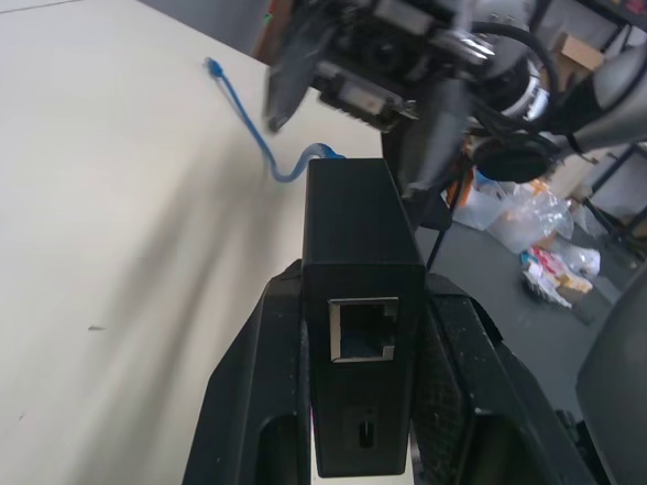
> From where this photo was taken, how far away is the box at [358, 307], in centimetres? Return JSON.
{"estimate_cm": 7.5}
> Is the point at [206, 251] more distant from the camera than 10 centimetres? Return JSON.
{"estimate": true}
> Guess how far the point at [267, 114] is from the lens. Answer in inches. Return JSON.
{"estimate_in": 5.1}
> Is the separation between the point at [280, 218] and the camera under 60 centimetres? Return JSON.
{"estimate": true}
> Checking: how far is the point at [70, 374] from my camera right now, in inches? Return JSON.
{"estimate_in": 6.8}
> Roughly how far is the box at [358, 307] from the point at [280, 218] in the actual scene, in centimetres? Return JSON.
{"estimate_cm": 25.5}
